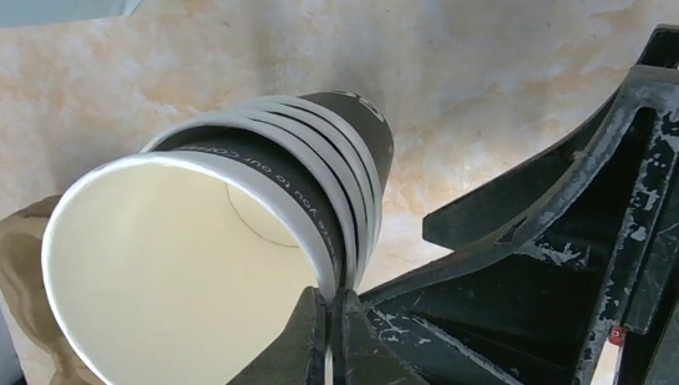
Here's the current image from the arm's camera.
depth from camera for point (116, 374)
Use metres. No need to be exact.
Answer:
0.16 m
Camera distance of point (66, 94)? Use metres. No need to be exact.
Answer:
0.37 m
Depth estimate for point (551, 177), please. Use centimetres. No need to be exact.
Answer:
21 cm
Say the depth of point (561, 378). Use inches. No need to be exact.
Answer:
5 in
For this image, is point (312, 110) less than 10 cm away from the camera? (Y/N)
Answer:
N
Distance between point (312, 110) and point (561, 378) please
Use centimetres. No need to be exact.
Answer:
12 cm
